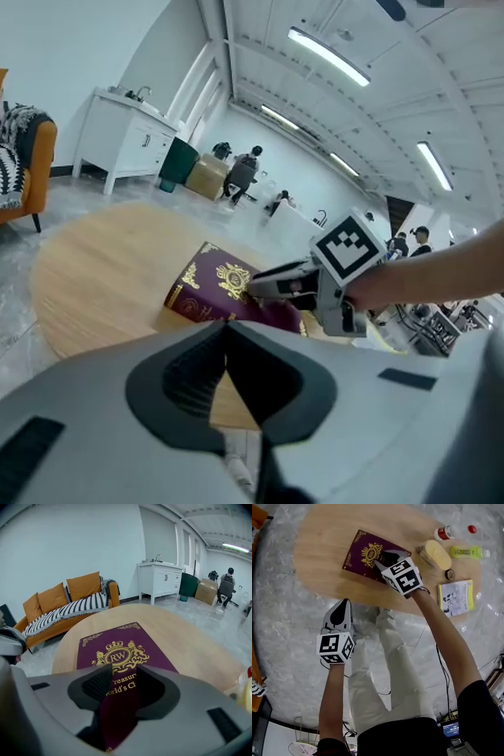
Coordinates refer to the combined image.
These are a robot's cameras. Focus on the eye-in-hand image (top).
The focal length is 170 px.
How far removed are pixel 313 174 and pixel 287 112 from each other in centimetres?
191.1

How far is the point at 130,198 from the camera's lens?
4.251ft

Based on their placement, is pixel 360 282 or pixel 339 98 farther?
pixel 339 98

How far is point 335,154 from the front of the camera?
4.471 meters

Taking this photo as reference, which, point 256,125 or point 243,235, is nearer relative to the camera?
point 243,235

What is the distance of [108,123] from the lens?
33.02 inches

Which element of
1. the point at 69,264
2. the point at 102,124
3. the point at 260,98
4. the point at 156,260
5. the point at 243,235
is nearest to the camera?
the point at 69,264

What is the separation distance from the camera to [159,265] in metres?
0.270

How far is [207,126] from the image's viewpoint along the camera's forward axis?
3.995m

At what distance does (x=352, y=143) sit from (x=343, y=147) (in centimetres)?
46.6

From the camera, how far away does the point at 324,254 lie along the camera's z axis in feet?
0.639

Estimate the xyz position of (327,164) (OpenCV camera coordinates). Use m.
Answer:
(2.347, -2.556, 4.735)

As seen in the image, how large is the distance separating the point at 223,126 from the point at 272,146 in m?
1.545

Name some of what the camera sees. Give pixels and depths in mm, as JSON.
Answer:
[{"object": "book", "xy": [213, 284], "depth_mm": 250}]

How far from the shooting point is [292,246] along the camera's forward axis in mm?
2764

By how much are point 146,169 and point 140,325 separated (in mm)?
1943

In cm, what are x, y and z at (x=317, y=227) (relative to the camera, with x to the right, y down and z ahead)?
(102.4, -36.3, 265.7)

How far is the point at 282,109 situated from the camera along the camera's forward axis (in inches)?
145.58
